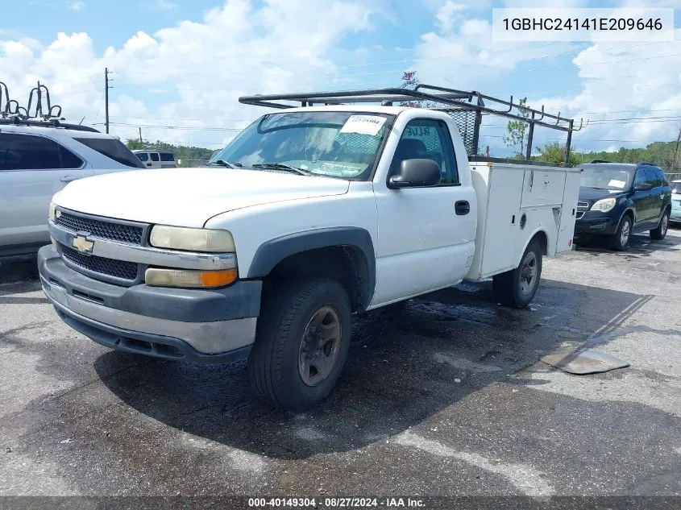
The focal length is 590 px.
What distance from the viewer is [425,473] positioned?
308 centimetres

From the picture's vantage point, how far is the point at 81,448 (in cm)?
317

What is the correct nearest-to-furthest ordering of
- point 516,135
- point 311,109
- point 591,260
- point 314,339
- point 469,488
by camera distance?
point 469,488 < point 314,339 < point 311,109 < point 591,260 < point 516,135

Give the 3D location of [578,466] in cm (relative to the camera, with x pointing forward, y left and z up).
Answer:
(324, -131, -117)

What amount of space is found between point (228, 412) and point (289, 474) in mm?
796

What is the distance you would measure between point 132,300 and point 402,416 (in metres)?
1.81

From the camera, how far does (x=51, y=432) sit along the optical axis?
333 centimetres

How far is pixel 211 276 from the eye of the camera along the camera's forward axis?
304cm

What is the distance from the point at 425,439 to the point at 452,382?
3.19 ft

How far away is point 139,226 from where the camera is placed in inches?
123

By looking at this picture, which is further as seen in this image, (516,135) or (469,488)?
(516,135)

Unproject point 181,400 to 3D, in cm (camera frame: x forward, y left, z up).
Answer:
(381, 103, -94)

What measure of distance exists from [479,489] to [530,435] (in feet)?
2.50

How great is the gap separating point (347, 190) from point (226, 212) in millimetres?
1012

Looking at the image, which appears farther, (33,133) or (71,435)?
(33,133)

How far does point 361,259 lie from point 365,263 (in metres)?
0.04

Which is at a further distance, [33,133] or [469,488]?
[33,133]

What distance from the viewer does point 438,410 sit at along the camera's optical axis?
3.85 meters

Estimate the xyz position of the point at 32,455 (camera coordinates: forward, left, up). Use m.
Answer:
(3.09, 1.63, -1.06)

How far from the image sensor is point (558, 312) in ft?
21.8

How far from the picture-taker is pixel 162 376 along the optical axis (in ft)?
13.6

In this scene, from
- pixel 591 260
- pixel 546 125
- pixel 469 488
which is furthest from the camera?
pixel 591 260

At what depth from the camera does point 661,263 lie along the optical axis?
35.3 ft
